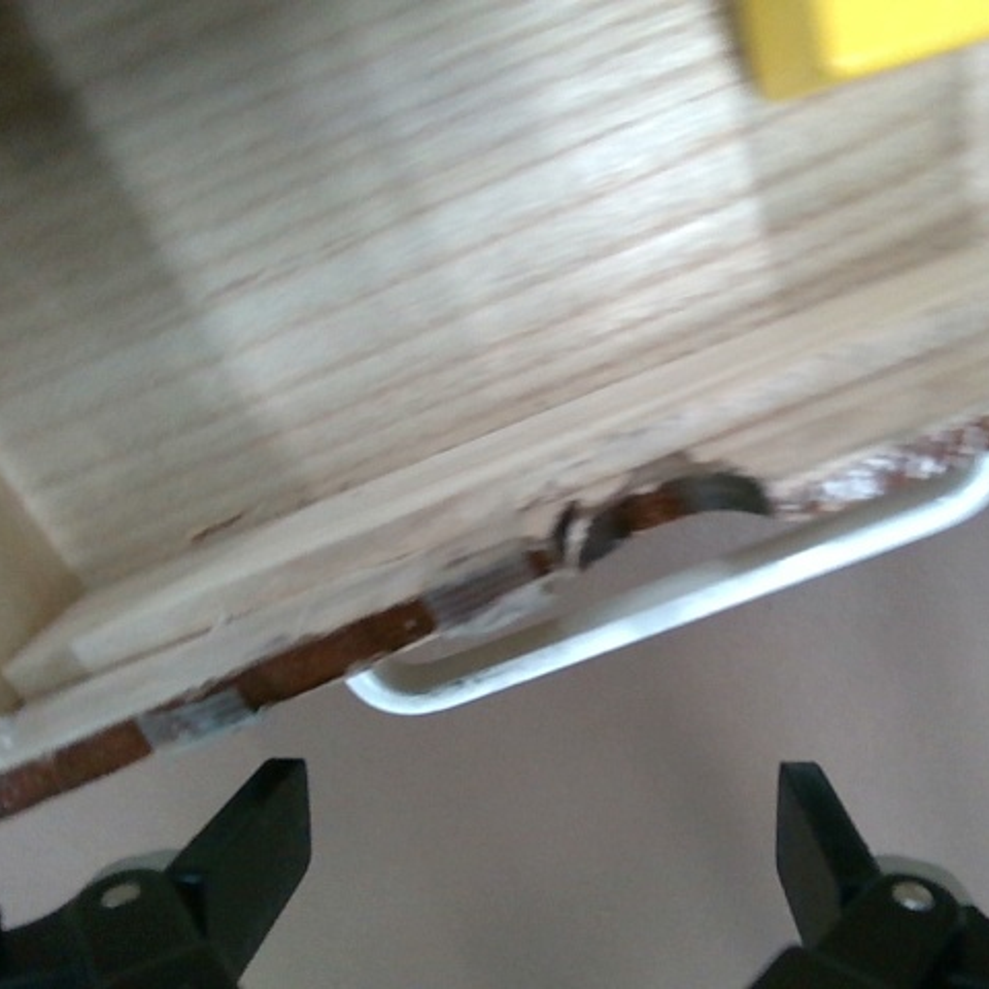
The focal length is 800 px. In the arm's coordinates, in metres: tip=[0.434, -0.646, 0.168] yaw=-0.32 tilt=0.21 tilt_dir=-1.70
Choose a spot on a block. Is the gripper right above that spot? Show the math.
Block: pixel (854, 36)
Spot straight below the gripper: (546, 665)
Error right in the image ~ 0.058 m
Error up in the image ~ 0.143 m
Image right, in the arm's axes = (cos(yaw), sin(yaw)) = (cos(-0.32), sin(-0.32)) = (0.949, -0.315)
Image up, in the arm's axes = (-sin(yaw), cos(yaw)) = (0.315, 0.949)
Move = error right * image right + error up * image up = 0.058 * (0.949, -0.315) + 0.143 * (0.315, 0.949) = (0.100, 0.117) m
Target = tip + move = (0.434, -0.646) + (0.100, 0.117) = (0.534, -0.529) m
Length of the move = sqrt(0.100**2 + 0.117**2) = 0.154 m
Lined up (within 0.02 m)? 0.154 >= 0.02, so no
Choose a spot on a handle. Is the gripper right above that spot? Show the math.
Handle: pixel (709, 588)
Spot straight below the gripper: (546, 665)
Error right in the image ~ 0.039 m
Error up in the image ~ 0.034 m
Image right, in the arm's axes = (cos(yaw), sin(yaw)) = (cos(-0.32), sin(-0.32)) = (0.949, -0.315)
Image up, in the arm's axes = (-sin(yaw), cos(yaw)) = (0.315, 0.949)
Move = error right * image right + error up * image up = 0.039 * (0.949, -0.315) + 0.034 * (0.315, 0.949) = (0.048, 0.020) m
Target = tip + move = (0.434, -0.646) + (0.048, 0.020) = (0.482, -0.626) m
Length of the move = sqrt(0.048**2 + 0.020**2) = 0.052 m
Lined up (within 0.02 m)? 0.052 >= 0.02, so no
